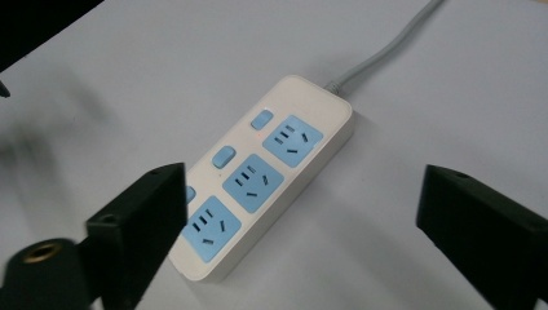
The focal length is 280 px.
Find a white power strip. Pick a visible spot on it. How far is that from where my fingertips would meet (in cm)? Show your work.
Where the fingertips would meet: at (295, 171), depth ≈ 11.2 cm
White power strip: at (252, 175), depth ≈ 20.2 cm
Ahead = object depth - fingertip depth = 20.2 - 11.2 = 9.0 cm
Right of the fingertips ≈ -2.4 cm
Down from the fingertips ≈ 0.8 cm
Total distance = √(ahead² + right² + down²) = √(9.0² + (-2.4)² + 0.8²) = 9.3 cm
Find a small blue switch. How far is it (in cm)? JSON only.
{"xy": [225, 154], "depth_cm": 21.3}
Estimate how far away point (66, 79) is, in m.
0.370
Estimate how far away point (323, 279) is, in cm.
18.6
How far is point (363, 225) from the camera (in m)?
0.196
